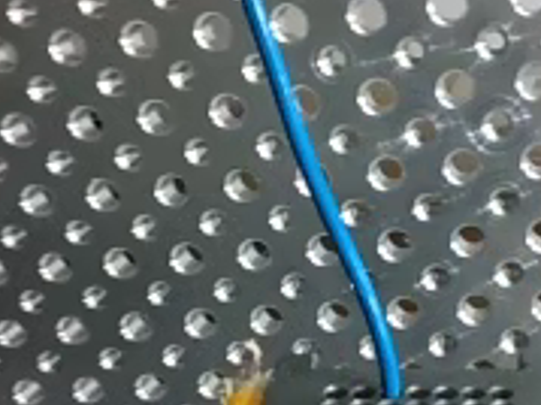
Prompt: So how far away from us is the spot at x=427, y=327 in this picture?
Response: 25 cm

Prompt: Depth ordering question: the spot at x=479, y=376 in front of the spot at x=101, y=176 relative to the camera?
Response: yes

Prompt: From this vantage point, how far off is the spot at x=285, y=394?
Response: 12 cm

